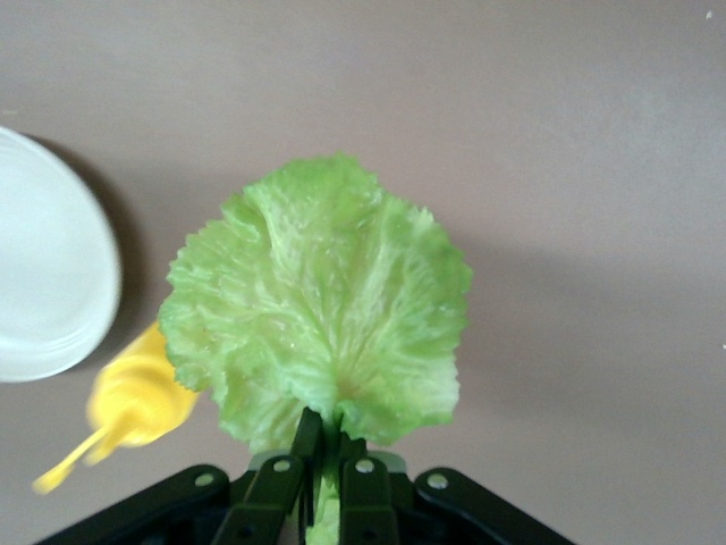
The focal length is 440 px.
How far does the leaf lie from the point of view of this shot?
5.7 inches
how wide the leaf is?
4.3 inches
